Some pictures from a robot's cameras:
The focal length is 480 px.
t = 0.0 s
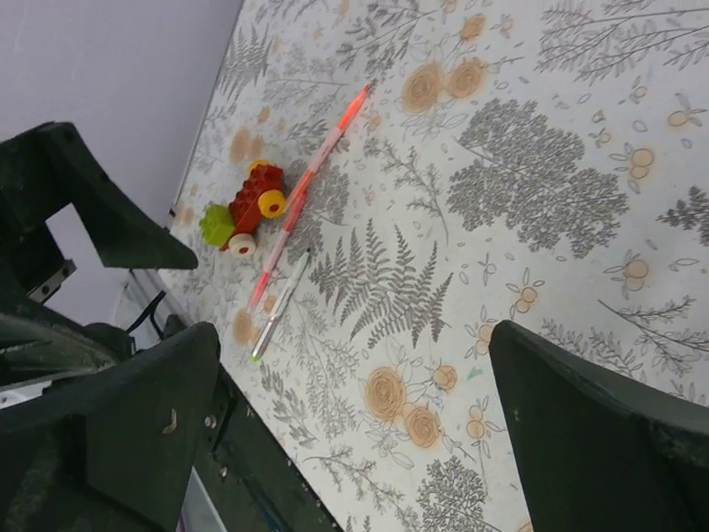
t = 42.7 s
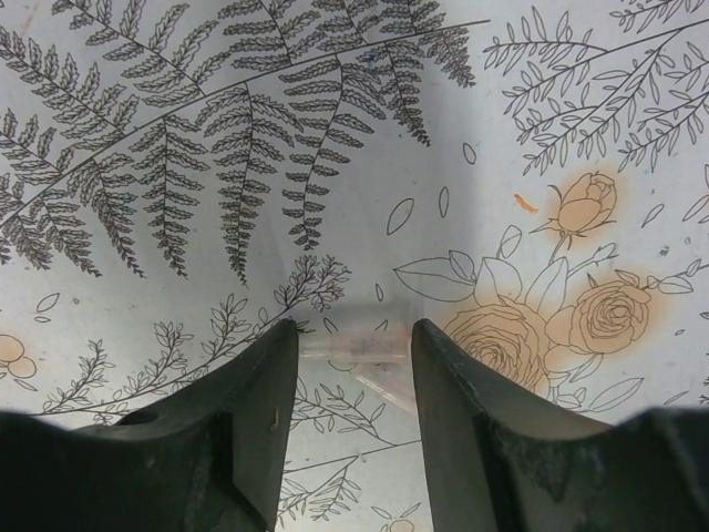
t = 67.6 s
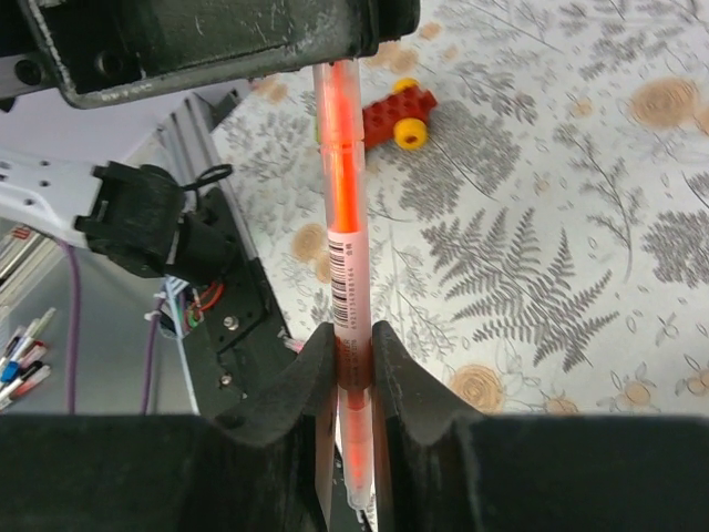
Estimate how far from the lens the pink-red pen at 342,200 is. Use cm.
11.0 cm.
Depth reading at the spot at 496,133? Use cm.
38.9 cm.
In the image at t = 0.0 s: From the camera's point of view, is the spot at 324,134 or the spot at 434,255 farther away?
The spot at 324,134.
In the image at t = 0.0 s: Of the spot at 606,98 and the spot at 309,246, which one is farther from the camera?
The spot at 309,246.
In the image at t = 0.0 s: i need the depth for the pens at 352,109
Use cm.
42.8 cm.
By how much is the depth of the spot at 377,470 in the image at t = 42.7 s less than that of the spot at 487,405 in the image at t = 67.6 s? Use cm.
15.0 cm.
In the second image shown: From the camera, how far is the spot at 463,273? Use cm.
14.7 cm.
